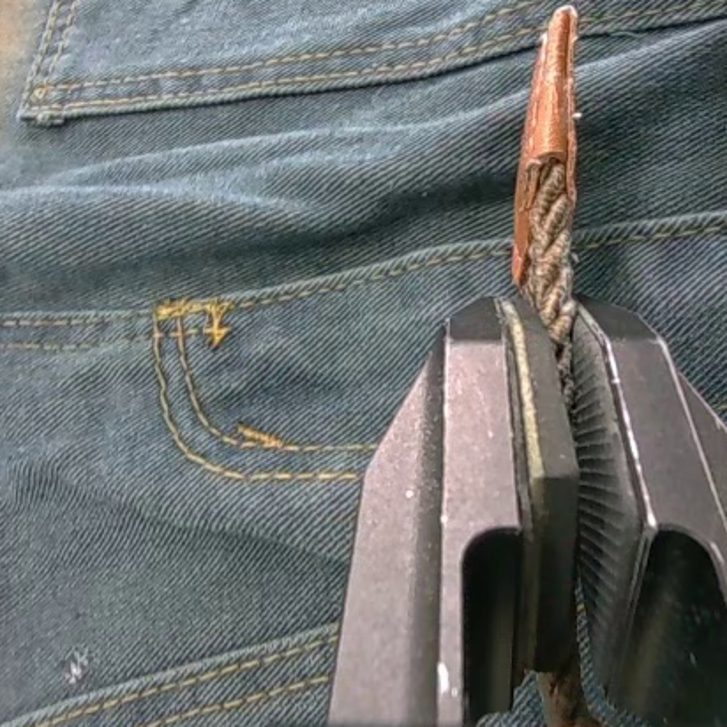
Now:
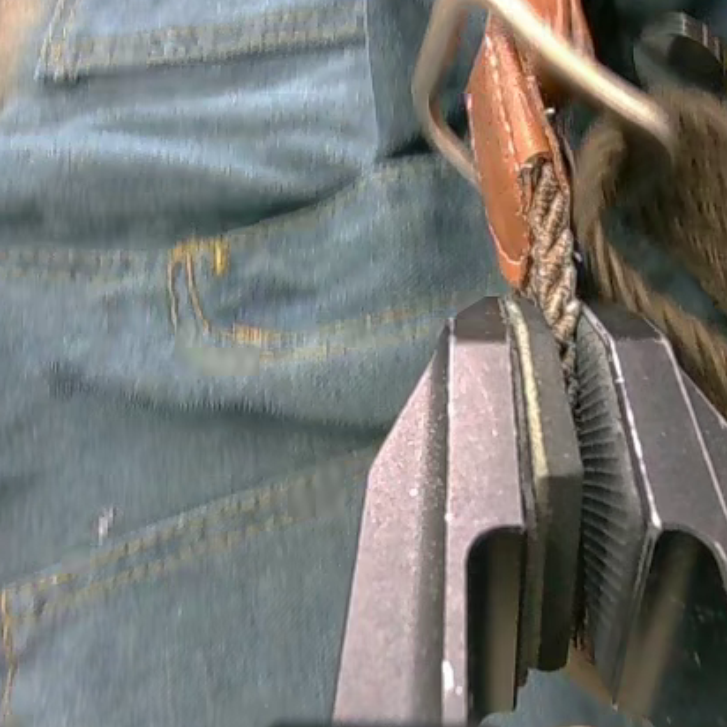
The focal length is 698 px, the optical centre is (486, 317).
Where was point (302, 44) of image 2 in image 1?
[322, 87]
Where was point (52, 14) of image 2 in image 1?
[37, 47]
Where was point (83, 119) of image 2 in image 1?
[70, 170]
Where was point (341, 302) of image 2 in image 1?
[369, 407]
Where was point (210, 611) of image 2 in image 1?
out of view
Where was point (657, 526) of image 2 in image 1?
on the gripper
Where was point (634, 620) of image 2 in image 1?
on the gripper
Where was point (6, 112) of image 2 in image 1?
out of view
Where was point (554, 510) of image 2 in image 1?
on the gripper
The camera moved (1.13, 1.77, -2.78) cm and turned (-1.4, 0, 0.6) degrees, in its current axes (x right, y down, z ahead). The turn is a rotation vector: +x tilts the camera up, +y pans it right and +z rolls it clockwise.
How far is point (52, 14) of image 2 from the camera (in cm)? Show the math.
Same point in image 1: (37, 47)
Lens distortion: too large to triangulate
Depth ≈ 23.2 cm
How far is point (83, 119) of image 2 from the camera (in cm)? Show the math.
Same point in image 1: (70, 170)
Lens distortion: small
With the camera's turn undone = (70, 170) rotated by (1.4, 0, -0.6) degrees = (66, 156)
Disparity in y = 156 − 119 = 37 px
Pixels from centre = 156 − 317 = -161 px
Depth = (focal length × move down − pixels from centre × move ahead) / disparity = (698 × 1.77 − (-161) × (-2.78)) / 37 = (1235.46 − 447.58) / 37 = 787.88 / 37 = 21.3 cm
